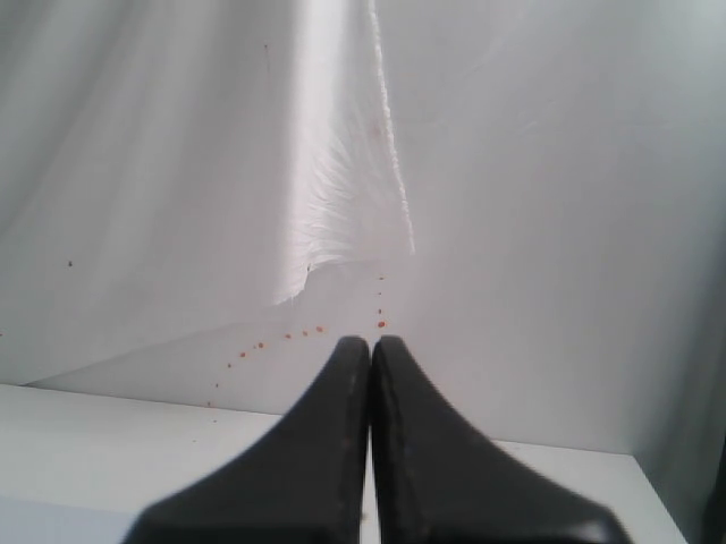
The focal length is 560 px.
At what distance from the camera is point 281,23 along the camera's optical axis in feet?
2.047

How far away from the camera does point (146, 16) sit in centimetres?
63.7

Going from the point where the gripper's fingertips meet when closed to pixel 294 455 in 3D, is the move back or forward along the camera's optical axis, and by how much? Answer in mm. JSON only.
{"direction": "back", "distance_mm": 50}

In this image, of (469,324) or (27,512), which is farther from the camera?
(469,324)

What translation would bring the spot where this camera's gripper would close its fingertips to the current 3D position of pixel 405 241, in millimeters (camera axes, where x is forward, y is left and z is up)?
(556, -51, 42)

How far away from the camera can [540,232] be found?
2.158ft

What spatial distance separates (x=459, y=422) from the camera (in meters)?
0.080

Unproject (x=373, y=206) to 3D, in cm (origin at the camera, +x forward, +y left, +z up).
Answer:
(66.9, -1.4, 5.0)

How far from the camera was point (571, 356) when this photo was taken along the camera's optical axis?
69.1cm

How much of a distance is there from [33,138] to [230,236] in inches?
10.50

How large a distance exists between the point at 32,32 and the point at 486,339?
2.124 ft

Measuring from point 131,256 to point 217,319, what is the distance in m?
0.134

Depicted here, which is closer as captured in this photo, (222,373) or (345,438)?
(345,438)

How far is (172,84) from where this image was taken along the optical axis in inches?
25.81

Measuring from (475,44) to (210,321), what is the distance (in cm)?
46.5

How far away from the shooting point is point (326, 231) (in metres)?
0.667

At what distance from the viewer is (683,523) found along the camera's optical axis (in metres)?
0.722

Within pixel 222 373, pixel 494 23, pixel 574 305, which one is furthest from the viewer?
pixel 222 373

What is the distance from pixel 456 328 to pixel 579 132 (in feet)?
0.886

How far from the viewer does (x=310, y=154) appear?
25.54 inches

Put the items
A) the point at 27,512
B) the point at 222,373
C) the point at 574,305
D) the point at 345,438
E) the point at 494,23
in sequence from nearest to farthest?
the point at 345,438, the point at 27,512, the point at 494,23, the point at 574,305, the point at 222,373

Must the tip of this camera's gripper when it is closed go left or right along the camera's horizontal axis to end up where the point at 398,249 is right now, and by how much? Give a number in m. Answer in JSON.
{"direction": "right", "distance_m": 0.043}

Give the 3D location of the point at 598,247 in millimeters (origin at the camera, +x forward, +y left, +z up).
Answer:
(655, -275, 1)

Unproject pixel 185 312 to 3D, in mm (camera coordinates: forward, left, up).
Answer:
(725, 228, -82)

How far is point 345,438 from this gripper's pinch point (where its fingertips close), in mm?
45

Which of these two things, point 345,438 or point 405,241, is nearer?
point 345,438

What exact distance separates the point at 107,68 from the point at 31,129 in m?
0.126
